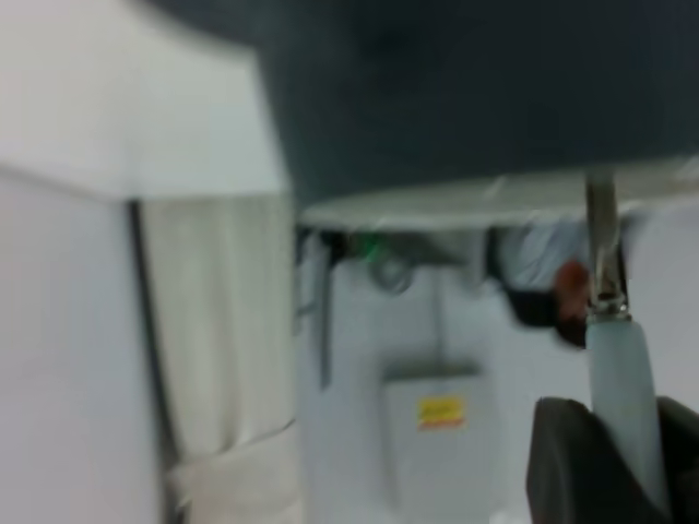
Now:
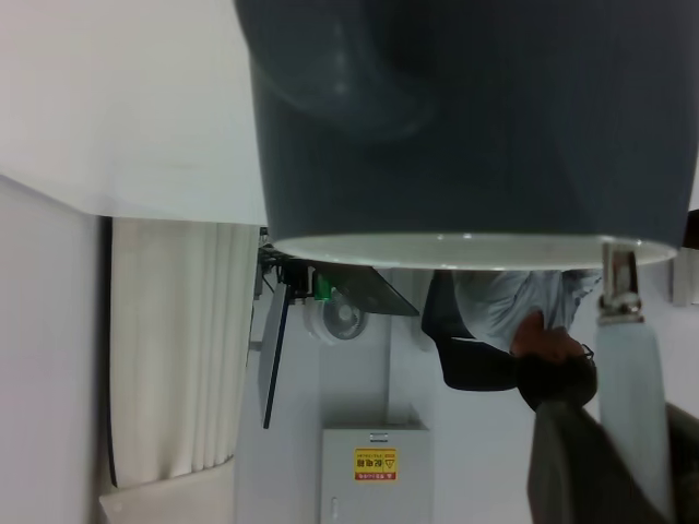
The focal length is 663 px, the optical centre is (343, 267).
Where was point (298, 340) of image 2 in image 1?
[348, 300]
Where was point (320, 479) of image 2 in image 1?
[386, 433]
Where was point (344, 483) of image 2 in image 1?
[411, 434]
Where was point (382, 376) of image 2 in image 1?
[436, 326]
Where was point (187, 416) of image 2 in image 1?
[242, 388]
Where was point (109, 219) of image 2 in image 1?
[135, 204]
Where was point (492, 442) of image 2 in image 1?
[554, 380]
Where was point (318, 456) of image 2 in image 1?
[381, 411]
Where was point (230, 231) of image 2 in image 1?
[261, 200]
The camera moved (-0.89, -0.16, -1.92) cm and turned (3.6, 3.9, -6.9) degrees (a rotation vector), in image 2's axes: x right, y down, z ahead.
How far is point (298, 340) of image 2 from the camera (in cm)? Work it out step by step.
In image 1: (348, 300)
Lens distortion: small
With the camera's turn undone = (348, 300) rotated by (-3.6, -3.9, 6.9) degrees = (296, 340)
Shift in x = 296 - 298 = -2 px, too small to triangulate
Depth ≈ 348.3 cm
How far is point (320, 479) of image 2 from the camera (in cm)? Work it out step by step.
In image 1: (386, 433)
Lens distortion: small
With the camera's turn undone = (386, 433) rotated by (-3.6, -3.9, 6.9) degrees = (318, 479)
Shift in x = 318 - 320 = -2 px, too small to triangulate
Depth ≈ 346.9 cm
